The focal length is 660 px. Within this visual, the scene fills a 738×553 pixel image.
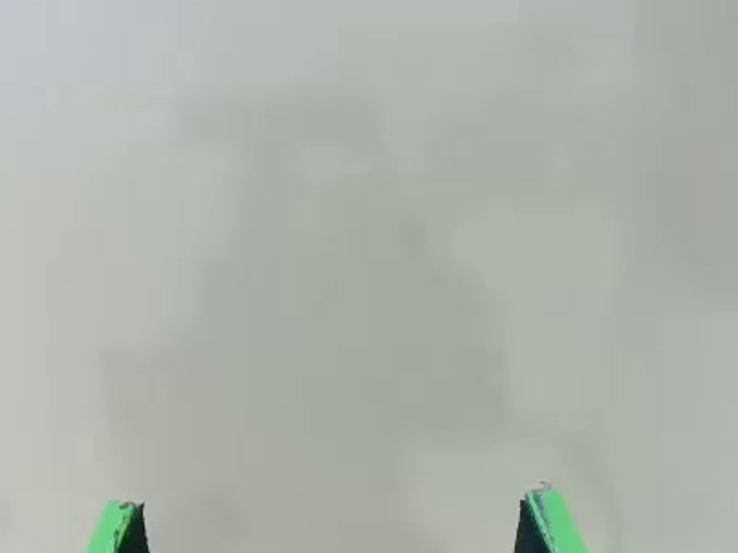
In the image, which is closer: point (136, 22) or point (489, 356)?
point (489, 356)

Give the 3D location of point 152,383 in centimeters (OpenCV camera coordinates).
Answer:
(-8.7, 4.2, 25.5)

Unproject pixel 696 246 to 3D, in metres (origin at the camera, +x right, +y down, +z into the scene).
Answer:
(0.137, -0.014, 0.255)

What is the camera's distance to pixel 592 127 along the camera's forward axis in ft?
0.876

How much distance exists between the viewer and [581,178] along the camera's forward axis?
263mm

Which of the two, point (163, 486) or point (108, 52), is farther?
point (108, 52)

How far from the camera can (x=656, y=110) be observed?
268mm

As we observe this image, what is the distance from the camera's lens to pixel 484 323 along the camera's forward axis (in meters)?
0.253

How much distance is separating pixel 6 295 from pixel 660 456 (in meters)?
0.285

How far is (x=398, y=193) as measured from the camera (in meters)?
0.265

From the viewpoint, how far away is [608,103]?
0.882 ft

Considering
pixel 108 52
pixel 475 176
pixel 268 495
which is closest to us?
pixel 268 495

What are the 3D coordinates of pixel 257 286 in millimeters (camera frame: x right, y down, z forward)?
(-44, 4, 260)

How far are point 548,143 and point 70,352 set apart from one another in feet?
0.715

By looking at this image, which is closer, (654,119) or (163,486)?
(163,486)

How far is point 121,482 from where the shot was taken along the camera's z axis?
24.7 centimetres

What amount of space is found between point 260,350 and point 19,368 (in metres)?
0.110

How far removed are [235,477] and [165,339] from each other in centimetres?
6.2

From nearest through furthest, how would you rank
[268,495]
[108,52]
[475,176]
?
[268,495], [475,176], [108,52]

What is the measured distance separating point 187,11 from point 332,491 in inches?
8.79

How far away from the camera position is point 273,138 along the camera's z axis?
27.3 centimetres

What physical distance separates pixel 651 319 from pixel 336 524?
148 mm

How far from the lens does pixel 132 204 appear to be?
270 millimetres
